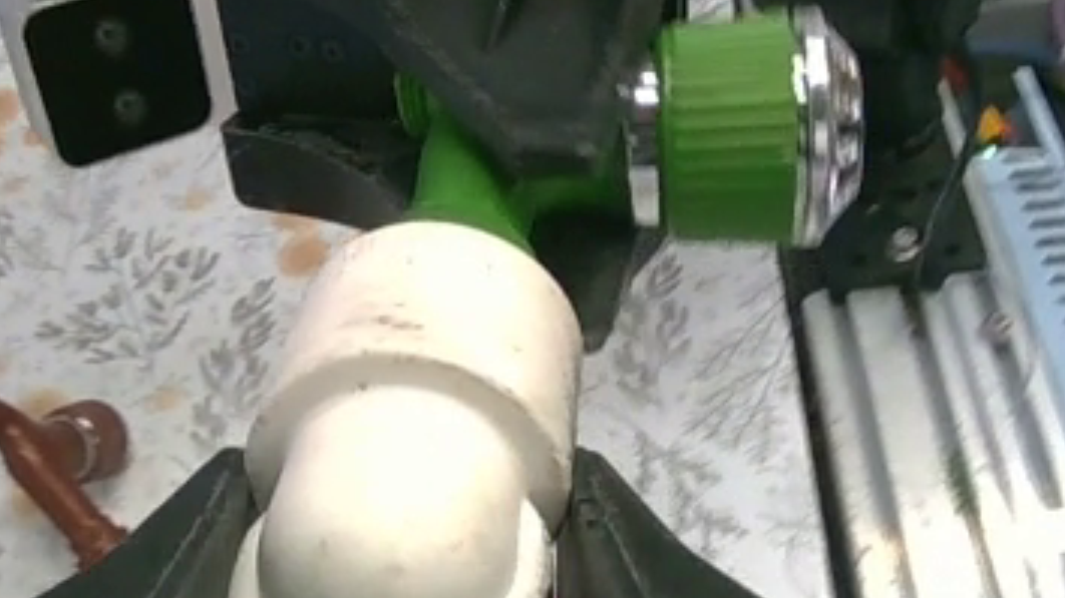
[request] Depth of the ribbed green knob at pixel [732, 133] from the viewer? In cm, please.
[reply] I'd estimate 18.1 cm.
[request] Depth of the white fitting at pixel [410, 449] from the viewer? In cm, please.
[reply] I'd estimate 11.5 cm.
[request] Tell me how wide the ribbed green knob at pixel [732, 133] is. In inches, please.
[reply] Somewhere near 0.8 in.
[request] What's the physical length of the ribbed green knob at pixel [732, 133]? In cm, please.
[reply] 3.5 cm end to end.
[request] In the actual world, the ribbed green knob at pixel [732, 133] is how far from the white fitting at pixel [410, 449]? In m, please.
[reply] Looks like 0.092 m.
